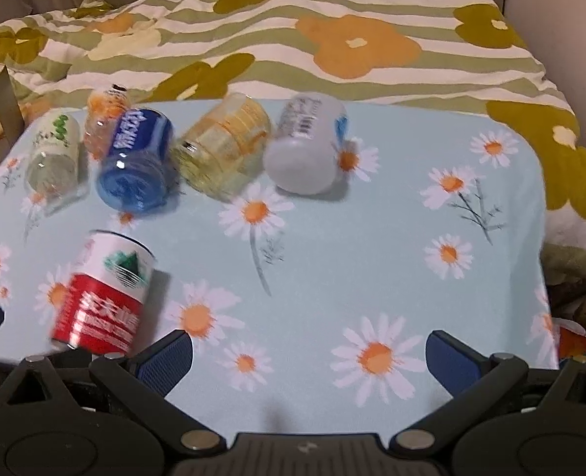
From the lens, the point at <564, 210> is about 36.5 cm away.
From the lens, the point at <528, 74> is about 58.6 cm away.
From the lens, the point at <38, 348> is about 25.9 cm away.
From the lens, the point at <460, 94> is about 52.8 cm away.
